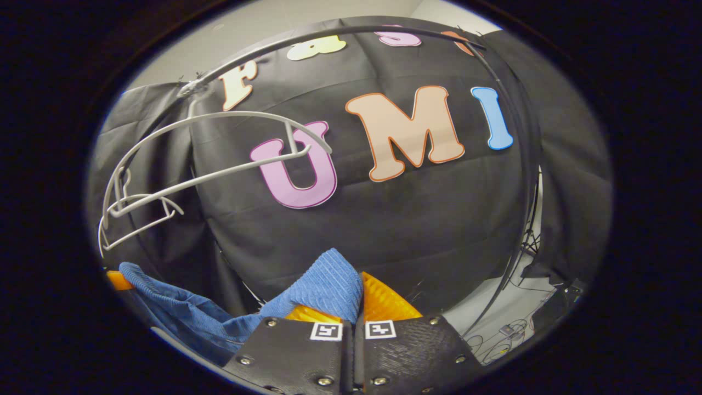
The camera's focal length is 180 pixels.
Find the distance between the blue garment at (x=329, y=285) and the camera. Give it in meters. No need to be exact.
0.10 meters
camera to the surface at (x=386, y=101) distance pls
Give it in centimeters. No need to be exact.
45 centimeters
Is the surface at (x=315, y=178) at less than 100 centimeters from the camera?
yep
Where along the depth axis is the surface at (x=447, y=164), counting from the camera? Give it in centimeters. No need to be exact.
51 centimeters
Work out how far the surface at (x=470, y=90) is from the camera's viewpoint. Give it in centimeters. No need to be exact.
41 centimeters
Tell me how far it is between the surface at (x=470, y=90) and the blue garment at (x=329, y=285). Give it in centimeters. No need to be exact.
76 centimeters
